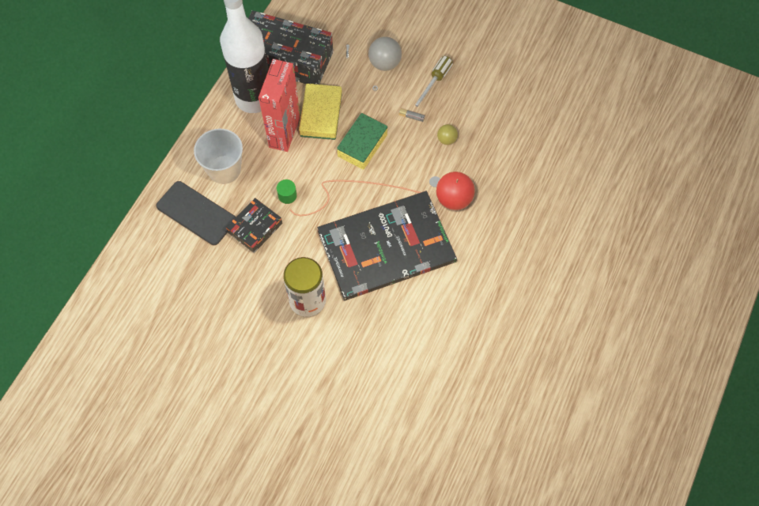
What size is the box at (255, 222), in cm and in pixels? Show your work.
True span: about 8.4 cm
Edge pixels: (238, 241), (269, 208)
Span in pixels = sqrt((269 - 238)^2 + (241 - 208)^2) = 45 px
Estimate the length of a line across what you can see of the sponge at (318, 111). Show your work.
True span: about 7.1 cm
Edge pixels: (302, 109), (338, 114)
Span in pixels = sqrt((338 - 302)^2 + (114 - 109)^2) = 36 px
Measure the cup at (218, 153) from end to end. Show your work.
True span: about 10.0 cm
Edge pixels: (218, 129), (218, 183)
Span in pixels = 183 - 129 = 54 px
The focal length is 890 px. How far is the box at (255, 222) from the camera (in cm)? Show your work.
Depth = focal length * true span / span in pixels = 890 * 8.4 / 45 = 166.1 cm
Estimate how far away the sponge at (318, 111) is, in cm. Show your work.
Depth = focal length * true span / span in pixels = 890 * 7.1 / 36 = 175.5 cm
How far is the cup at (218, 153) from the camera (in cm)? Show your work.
Depth = focal length * true span / span in pixels = 890 * 10.0 / 54 = 164.8 cm
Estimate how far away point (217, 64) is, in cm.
261.2
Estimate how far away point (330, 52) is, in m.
1.797
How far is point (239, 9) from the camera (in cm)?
152.0
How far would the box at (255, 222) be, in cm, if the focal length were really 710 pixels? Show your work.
Depth = focal length * true span / span in pixels = 710 * 8.4 / 45 = 132.5 cm
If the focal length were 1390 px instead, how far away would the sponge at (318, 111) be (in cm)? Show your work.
Depth = focal length * true span / span in pixels = 1390 * 7.1 / 36 = 274.1 cm
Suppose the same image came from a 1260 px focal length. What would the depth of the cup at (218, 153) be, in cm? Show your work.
Depth = focal length * true span / span in pixels = 1260 * 10.0 / 54 = 233.3 cm
